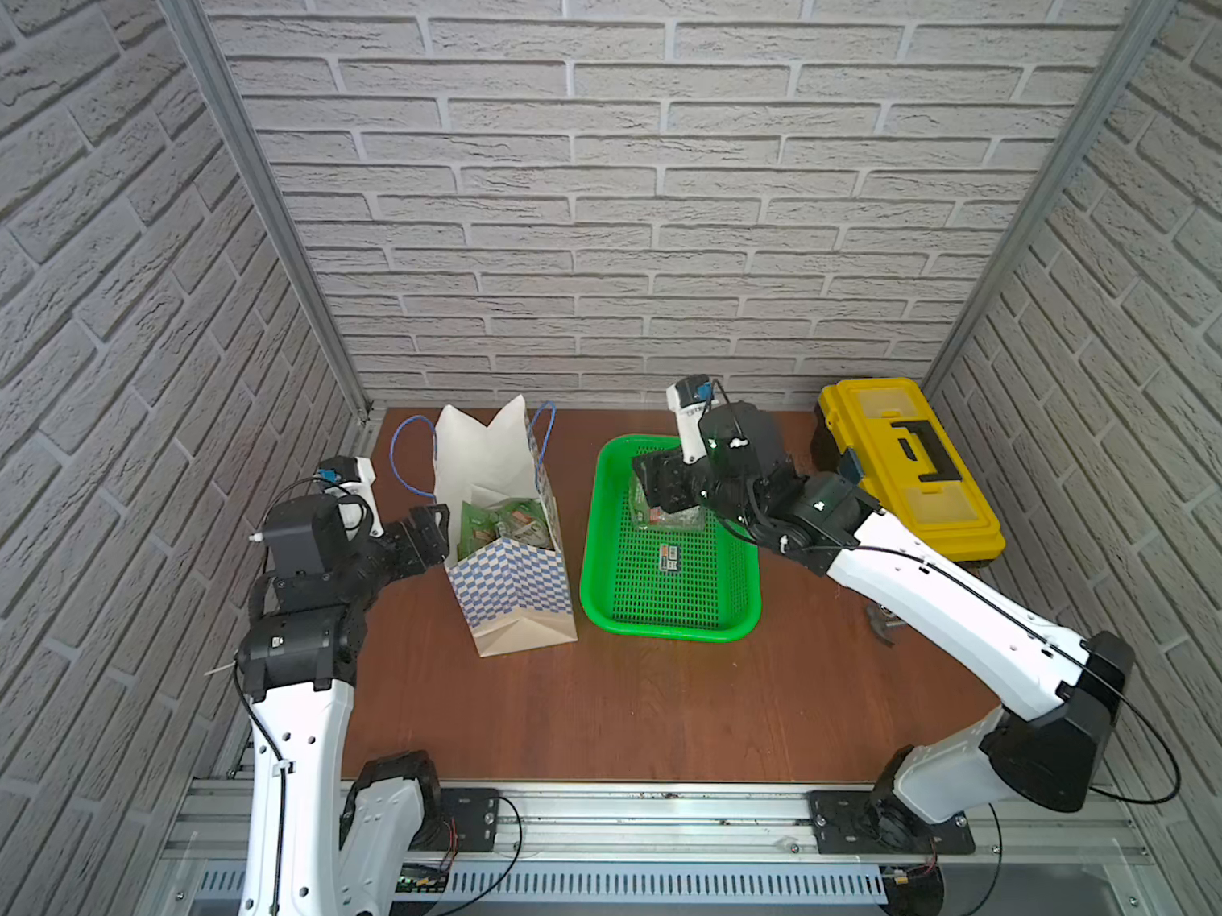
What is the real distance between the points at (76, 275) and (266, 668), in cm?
46.0
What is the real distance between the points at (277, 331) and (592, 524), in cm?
60.8
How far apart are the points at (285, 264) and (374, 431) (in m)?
0.356
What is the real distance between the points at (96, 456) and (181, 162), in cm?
39.1
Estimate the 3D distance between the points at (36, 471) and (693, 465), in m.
0.637
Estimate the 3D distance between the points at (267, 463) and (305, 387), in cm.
18.2
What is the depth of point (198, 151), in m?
0.777
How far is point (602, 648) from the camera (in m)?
0.904
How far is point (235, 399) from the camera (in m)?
0.853
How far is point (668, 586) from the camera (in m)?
0.969
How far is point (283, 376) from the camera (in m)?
0.984
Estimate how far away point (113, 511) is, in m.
0.640
